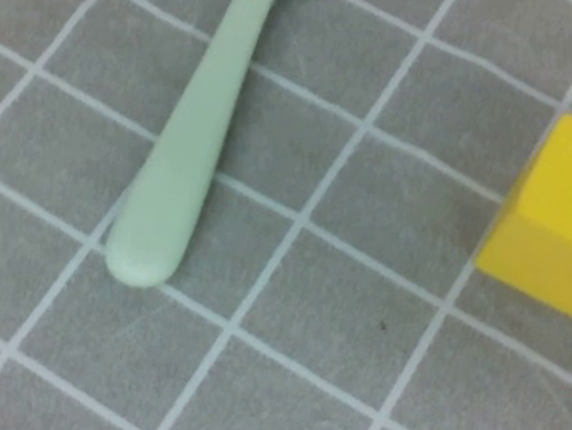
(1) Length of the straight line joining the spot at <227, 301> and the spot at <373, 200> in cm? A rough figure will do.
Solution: Roughly 5 cm.
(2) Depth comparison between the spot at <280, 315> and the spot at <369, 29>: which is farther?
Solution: The spot at <369, 29>.
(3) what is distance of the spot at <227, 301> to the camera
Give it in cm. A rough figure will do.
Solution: Roughly 27 cm.
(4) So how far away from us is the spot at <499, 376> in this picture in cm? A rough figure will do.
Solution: Roughly 27 cm.
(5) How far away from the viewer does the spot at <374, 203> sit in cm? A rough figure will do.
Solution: Roughly 29 cm.
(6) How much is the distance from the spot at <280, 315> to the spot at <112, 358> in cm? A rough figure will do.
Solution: Roughly 5 cm.
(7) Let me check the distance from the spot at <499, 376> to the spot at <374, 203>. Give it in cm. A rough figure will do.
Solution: Roughly 6 cm.
